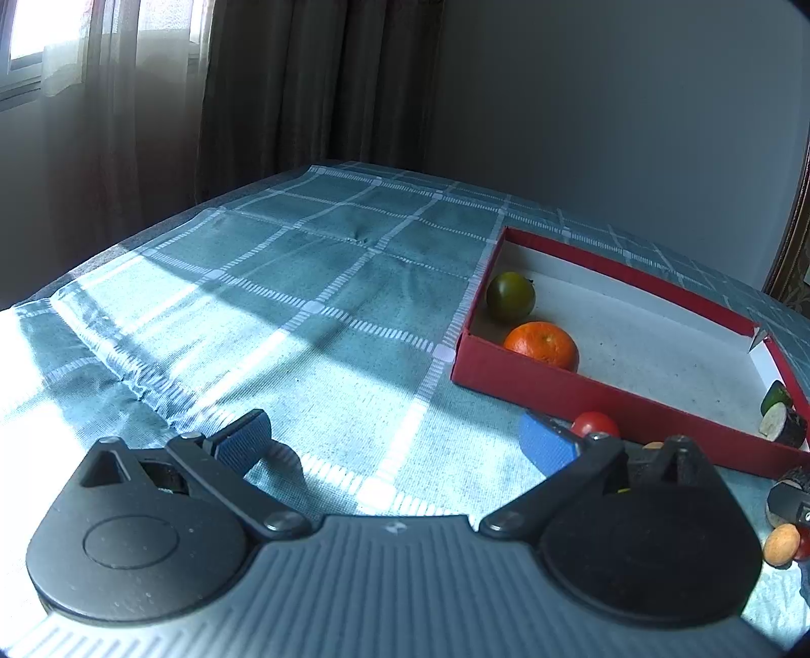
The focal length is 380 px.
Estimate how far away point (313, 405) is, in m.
0.177
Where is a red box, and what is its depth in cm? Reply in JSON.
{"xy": [639, 312], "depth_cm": 30.0}
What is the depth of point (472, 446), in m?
0.170
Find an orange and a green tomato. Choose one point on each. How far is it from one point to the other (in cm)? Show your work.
Orange: pixel (541, 341), depth: about 18.9 cm
Green tomato: pixel (510, 293), depth: about 24.1 cm
Difference across the image: about 2.9 cm
Depth difference = 24.1 - 18.9 = 5.2 cm
Distance = sqrt(difference across the image^2 + depth difference^2) = sqrt(2.9^2 + 5.2^2) = 6.0 cm
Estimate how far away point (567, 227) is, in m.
0.497
